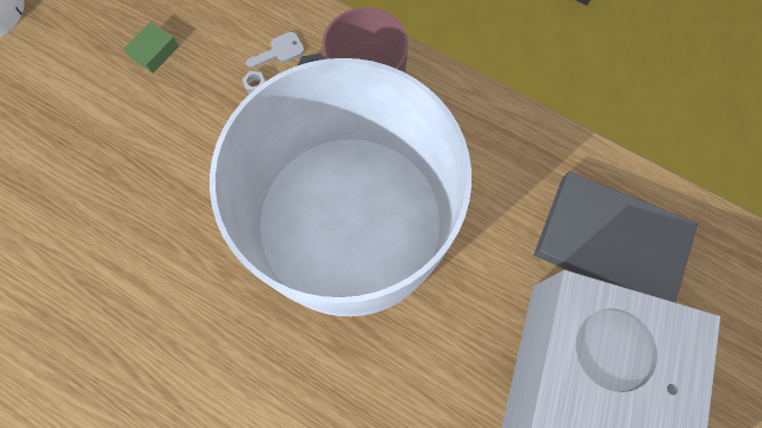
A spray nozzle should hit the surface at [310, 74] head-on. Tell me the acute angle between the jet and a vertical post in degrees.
89

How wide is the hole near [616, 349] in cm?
4.6

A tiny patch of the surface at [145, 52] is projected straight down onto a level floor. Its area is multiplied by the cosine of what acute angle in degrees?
1

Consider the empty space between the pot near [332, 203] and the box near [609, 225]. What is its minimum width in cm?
6.6

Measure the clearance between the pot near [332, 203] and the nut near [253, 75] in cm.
5.9

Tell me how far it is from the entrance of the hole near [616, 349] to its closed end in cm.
0.6

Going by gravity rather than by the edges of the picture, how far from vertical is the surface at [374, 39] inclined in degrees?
0

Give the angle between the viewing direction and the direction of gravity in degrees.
17

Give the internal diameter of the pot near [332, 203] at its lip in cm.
13.6

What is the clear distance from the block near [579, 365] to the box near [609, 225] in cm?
1.0

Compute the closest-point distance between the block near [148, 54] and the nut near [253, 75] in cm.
6.6

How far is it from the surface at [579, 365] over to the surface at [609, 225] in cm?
11.7

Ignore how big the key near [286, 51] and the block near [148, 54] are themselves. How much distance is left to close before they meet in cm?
5.8

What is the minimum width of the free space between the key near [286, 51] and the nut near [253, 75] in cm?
0.8

